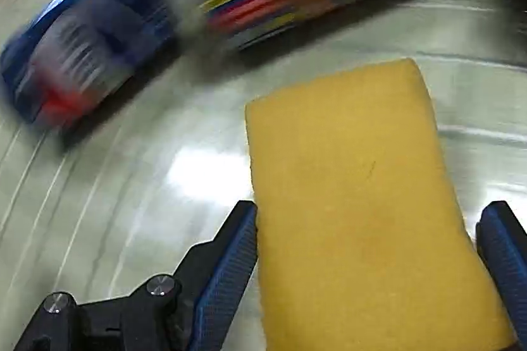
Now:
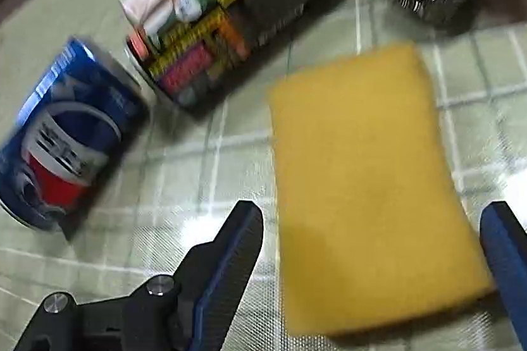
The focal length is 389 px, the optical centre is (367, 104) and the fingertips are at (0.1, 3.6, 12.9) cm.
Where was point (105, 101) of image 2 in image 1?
[143, 17]
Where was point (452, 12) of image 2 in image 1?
out of view
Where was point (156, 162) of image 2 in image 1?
[182, 99]
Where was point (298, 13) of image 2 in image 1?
out of view
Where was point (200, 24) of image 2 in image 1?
out of view
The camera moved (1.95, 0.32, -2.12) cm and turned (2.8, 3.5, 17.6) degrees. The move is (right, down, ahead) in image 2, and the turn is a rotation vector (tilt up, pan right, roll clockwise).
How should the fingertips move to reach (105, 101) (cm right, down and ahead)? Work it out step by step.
Same point in image 1: (143, 17)
Lens distortion: too large to triangulate
Depth ≈ 17.6 cm
Right of the camera ≈ -14.2 cm
Down from the camera ≈ -0.2 cm
Offset = (right, down, depth) − fingertips = (-14.2, -0.2, 17.6) − (0.1, 3.6, 12.9) = (-14.3, -3.8, 4.7) cm
Between the fingers? no
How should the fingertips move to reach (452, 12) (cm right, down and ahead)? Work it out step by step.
Same point in image 1: out of view, so can't triangulate
Depth ≈ 16.9 cm
Right of the camera = (x − centre x) × depth ÷ focal length = (452 − 367) × 16.9 ÷ 389 = 3.7 cm
Down from the camera = (y − centre y) × depth ÷ focal length = (12 − 104) × 16.9 ÷ 389 = -4.0 cm
Offset = (right, down, depth) − fingertips = (3.7, -4.0, 16.9) − (0.1, 3.6, 12.9) = (3.6, -7.6, 4.0) cm
Between the fingers? no
